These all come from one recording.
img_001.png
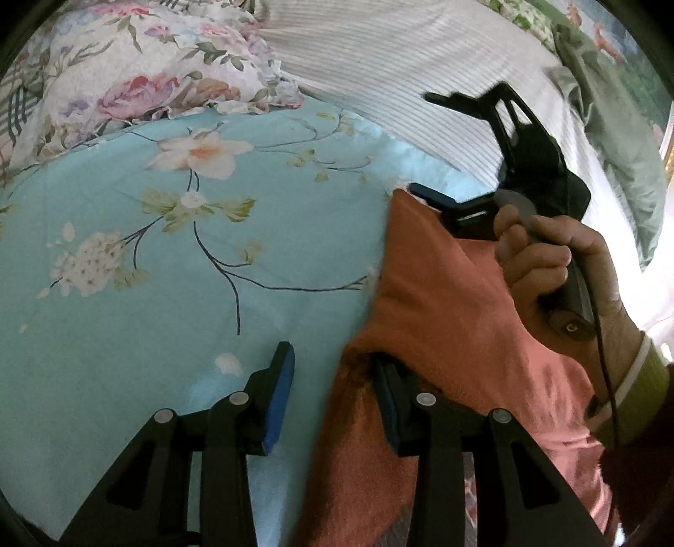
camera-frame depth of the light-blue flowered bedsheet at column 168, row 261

About 0.125 metres.

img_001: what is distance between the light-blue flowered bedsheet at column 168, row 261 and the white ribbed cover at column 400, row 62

Approximately 0.437 metres.

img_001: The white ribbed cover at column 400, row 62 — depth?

The depth is 0.300 metres.

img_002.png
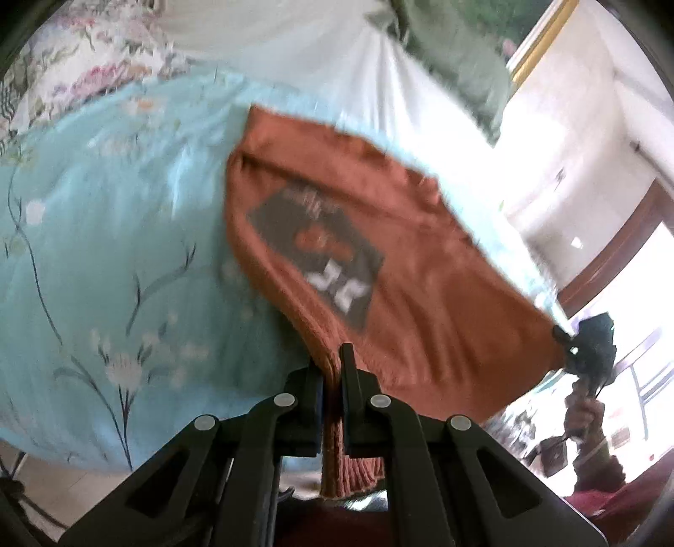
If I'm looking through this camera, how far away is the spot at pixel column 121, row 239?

It's 0.153 metres away.

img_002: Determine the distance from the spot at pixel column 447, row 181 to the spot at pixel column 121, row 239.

Roughly 0.807 metres in a straight line.

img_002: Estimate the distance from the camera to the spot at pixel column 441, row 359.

It's about 0.233 metres away.

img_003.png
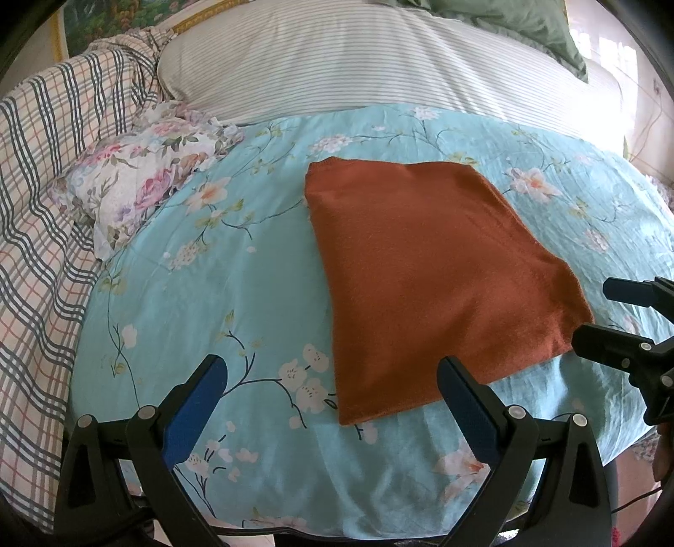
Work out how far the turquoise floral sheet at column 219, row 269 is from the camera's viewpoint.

Roughly 0.288 metres from the viewpoint.

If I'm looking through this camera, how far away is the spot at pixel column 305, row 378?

I'd estimate 0.194 metres.

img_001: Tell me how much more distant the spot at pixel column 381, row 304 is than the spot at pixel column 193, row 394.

By about 0.056 metres.

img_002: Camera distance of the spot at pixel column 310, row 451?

Maybe 0.064 metres.

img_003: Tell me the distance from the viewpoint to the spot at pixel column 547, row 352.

I'd say 0.149 metres.

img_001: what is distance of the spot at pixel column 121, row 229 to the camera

Somewhere near 0.121 metres.

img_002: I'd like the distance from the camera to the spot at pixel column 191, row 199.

Depth: 0.212 metres.

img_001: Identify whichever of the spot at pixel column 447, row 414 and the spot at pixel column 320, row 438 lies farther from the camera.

The spot at pixel column 320, row 438 sits farther back.

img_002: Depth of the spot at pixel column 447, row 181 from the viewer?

Estimated at 0.703 metres.

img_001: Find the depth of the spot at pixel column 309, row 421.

That's 0.105 metres.

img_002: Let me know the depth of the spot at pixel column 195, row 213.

About 0.206 metres.

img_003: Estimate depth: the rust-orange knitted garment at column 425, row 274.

Roughly 0.203 metres.

